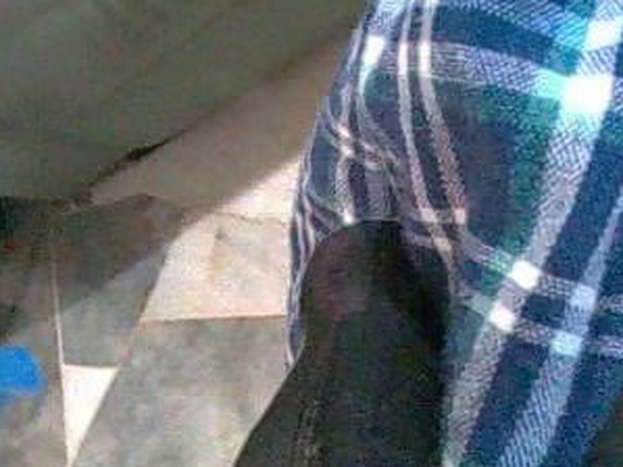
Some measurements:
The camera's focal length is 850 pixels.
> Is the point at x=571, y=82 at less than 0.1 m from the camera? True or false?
true
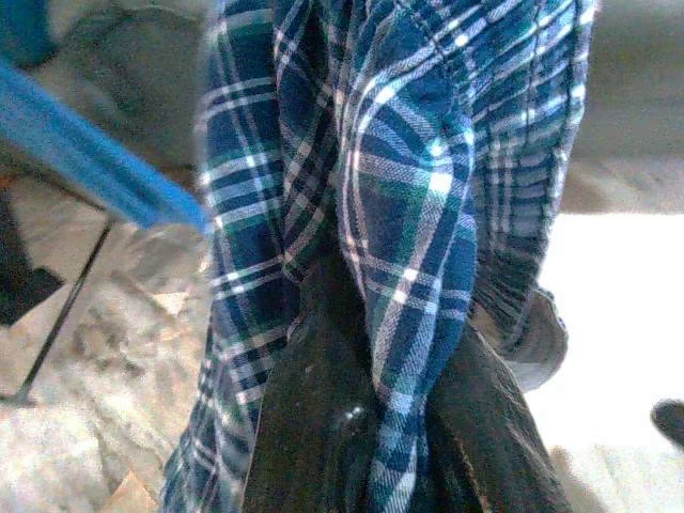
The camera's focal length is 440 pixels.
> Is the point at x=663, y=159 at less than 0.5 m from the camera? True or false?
false
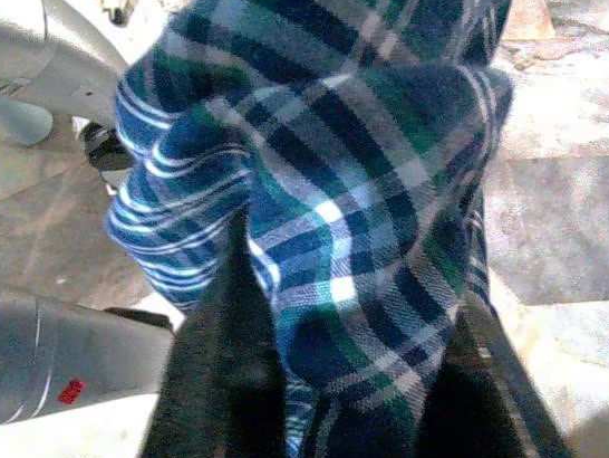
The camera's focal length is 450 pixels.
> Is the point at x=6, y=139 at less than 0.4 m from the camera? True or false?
false
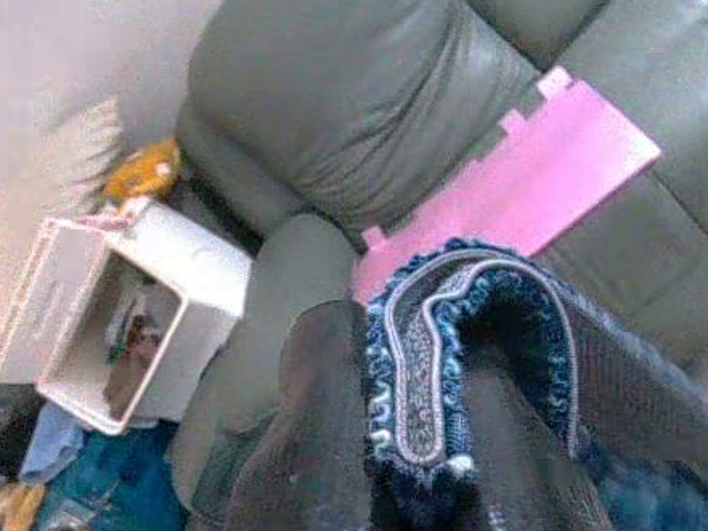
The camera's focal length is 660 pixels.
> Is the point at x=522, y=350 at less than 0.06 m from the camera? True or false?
false
